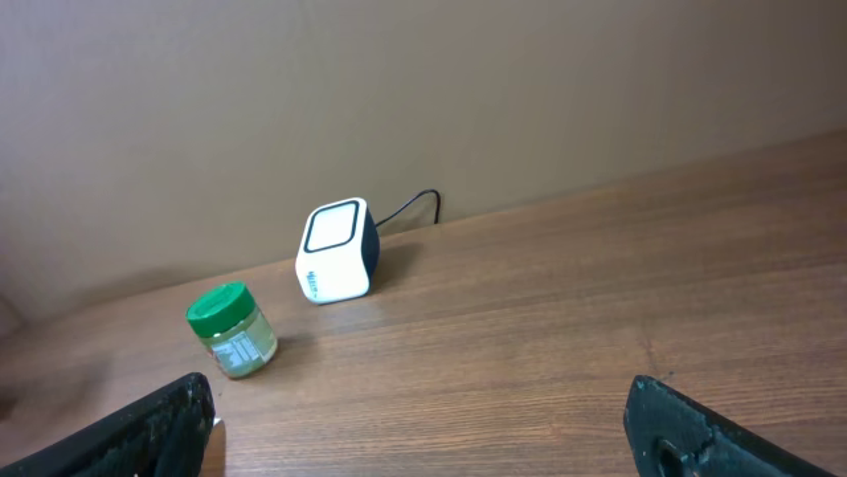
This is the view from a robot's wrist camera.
[request] Does the white barcode scanner measure under 2 inches across?
[reply] No
[request] For the green-lidded jar to reach the white barcode scanner, which vertical direction in the image does it need to move?
[reply] up
[request] In which direction, left or right, would the green-lidded jar need to slide to be horizontally centred in this wrist-camera image?
[reply] right
